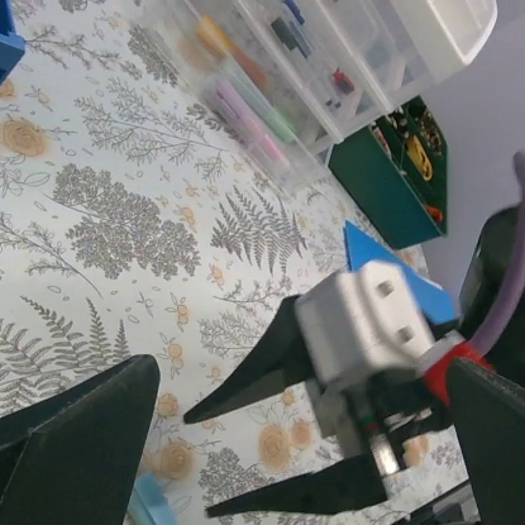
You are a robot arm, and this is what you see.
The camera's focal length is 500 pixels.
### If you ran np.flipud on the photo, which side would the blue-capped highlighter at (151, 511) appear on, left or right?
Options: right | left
left

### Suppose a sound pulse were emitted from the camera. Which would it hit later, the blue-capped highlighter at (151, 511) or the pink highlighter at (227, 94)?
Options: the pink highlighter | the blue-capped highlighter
the pink highlighter

